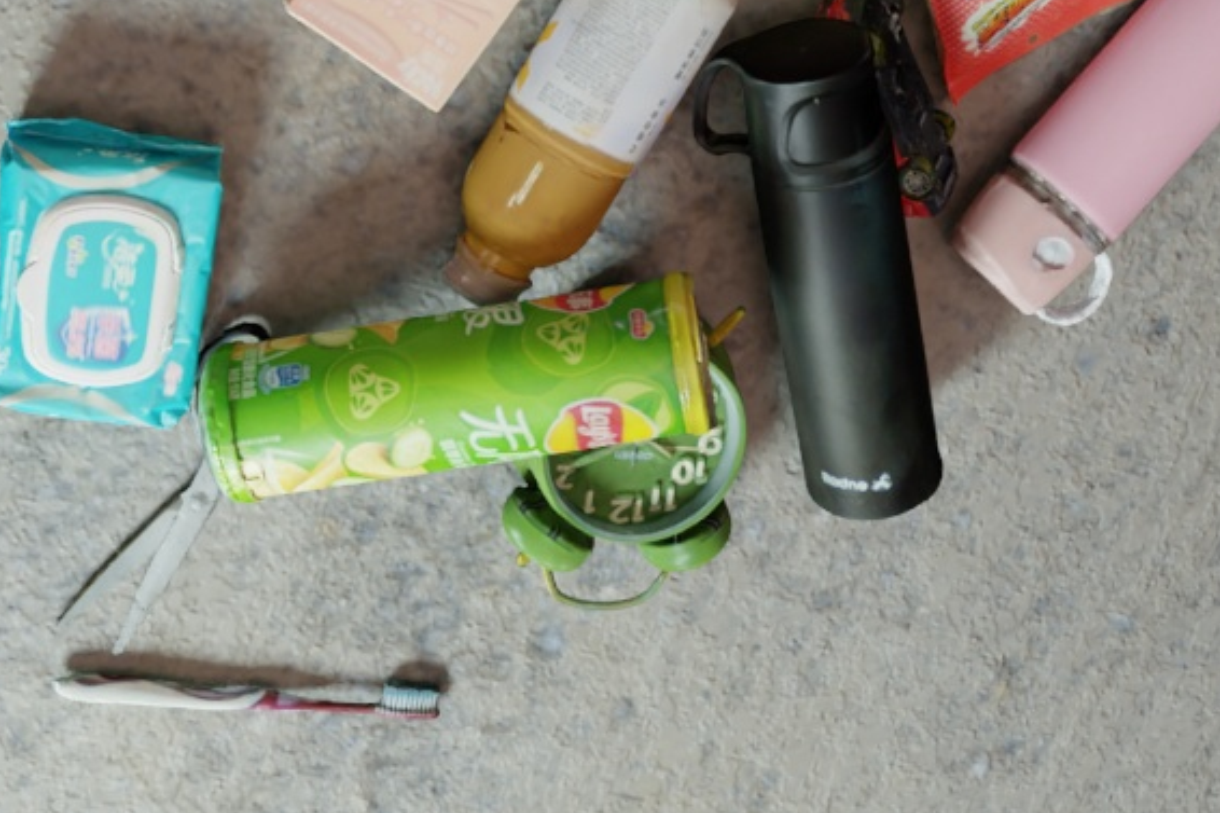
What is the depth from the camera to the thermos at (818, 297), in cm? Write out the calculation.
Edges: (774, 26), (884, 519)
Actual size across the line of sight ≈ 23.5 cm
Apparent size = √((884 − 774)² + (519 − 26)²) = 505 px
Focal length ≈ 1980 px
Depth = focal length × actual size ÷ apparent size = 1980 × 23.5 ÷ 505 = 92.1 cm
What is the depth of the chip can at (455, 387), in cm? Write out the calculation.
Edges: (204, 430), (707, 351)
Actual size across the line of sight ≈ 22.1 cm
Apparent size = √((707 − 204)² + (430 − 351)²) = 509 px
Depth = focal length × actual size ÷ apparent size = 1980 × 22.1 ÷ 509 = 86.0 cm
